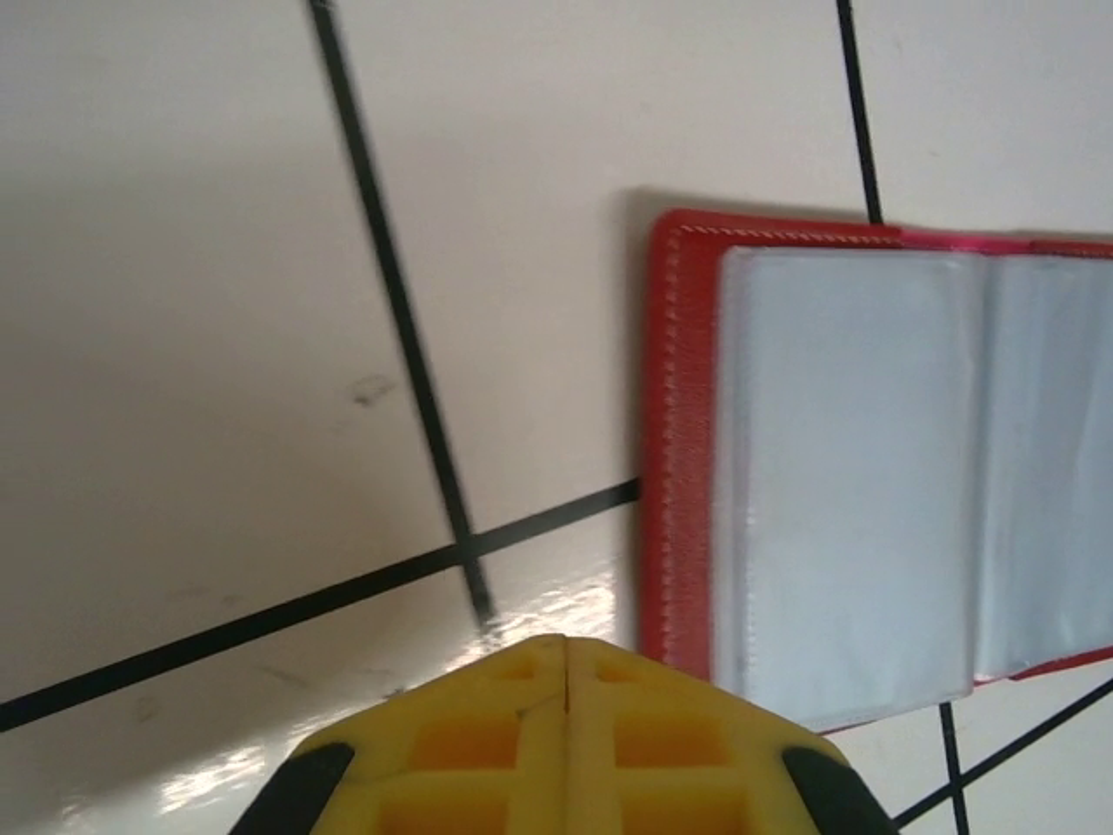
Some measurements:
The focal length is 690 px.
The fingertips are 2.7cm off the floor.
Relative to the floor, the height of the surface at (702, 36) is 0.0cm.
